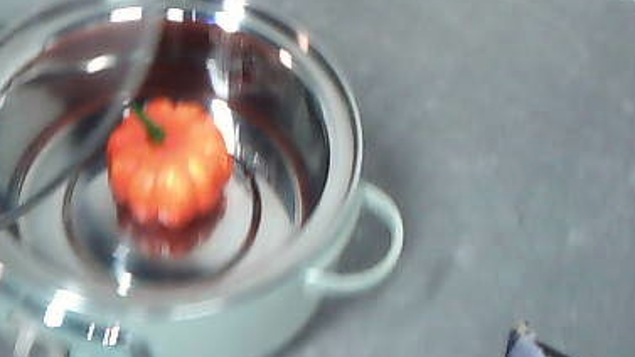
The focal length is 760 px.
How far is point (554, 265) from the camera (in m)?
0.56
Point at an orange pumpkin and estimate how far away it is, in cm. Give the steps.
Position in the image: (170, 159)
Opposite edges: (142, 107), (193, 228)
Apparent size = sqrt((193 - 142)^2 + (228 - 107)^2) = 131 px
Physical size: about 8.3 cm
Distance from the camera = focal length * physical size / apparent size = 760 * 8.3 / 131 = 48.2 cm
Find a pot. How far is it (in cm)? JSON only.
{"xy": [197, 341], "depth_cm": 40.6}
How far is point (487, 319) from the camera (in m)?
0.53
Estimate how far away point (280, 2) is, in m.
0.68
